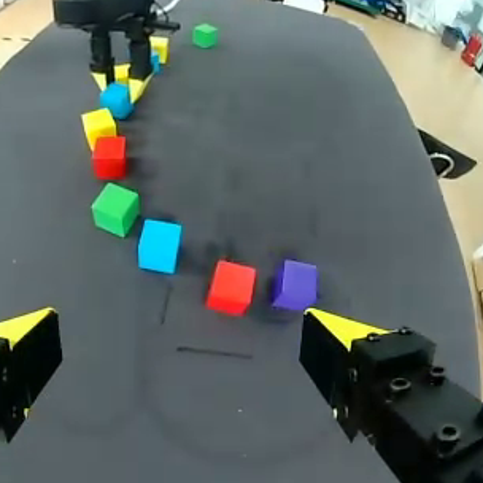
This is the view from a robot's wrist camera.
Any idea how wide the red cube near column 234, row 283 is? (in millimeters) Roughly 32 millimeters
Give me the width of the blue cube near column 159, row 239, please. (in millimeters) Roughly 29 millimeters
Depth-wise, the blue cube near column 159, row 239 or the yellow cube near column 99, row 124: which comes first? The blue cube
